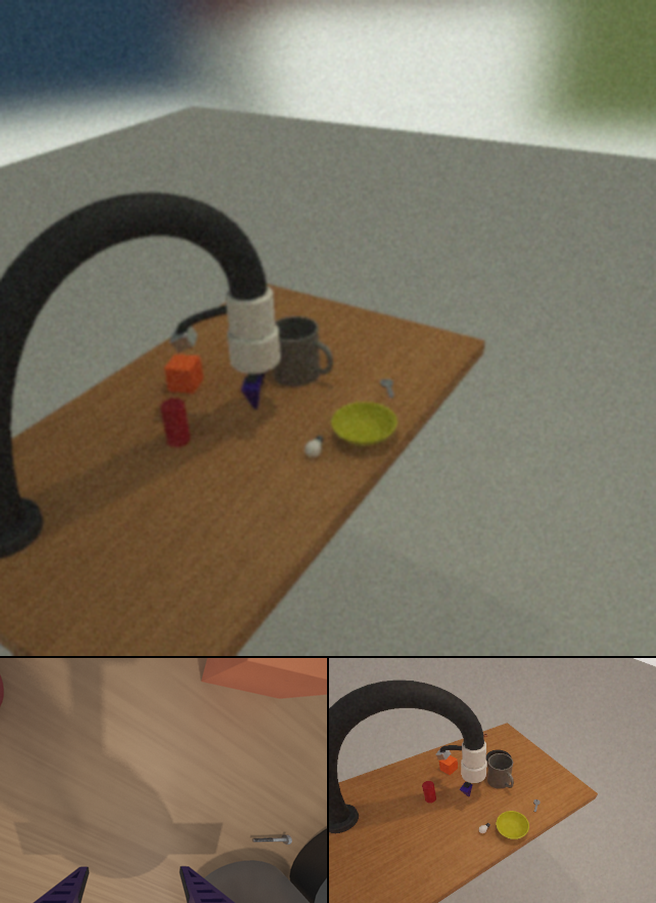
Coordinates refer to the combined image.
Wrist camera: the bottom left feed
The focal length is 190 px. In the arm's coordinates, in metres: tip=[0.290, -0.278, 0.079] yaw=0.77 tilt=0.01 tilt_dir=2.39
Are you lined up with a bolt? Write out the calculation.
Bolt: at (284, 838)
Spot straight below the gripper: (134, 851)
Error right in the image ≈ 0.108 m
Error up in the image ≈ 0.015 m
Image right, in the arm's axes = (cos(yaw), sin(yaw)) = (cos(0.77), sin(0.77)) = (0.718, 0.696)
Image up, in the arm's axes = (-sin(yaw), cos(yaw)) = (-0.696, 0.718)
Move = error right · image right + error up · image up = 0.108 · (0.718, 0.696) + 0.015 · (-0.696, 0.718) = (0.067, 0.086) m
Target = tip + move = (0.290, -0.278) + (0.067, 0.086) = (0.357, -0.192) m
Distance to move = √(0.067² + 0.086²) = 0.109 m
Lined up (within 0.02 m)? 0.109 ≥ 0.02, so no
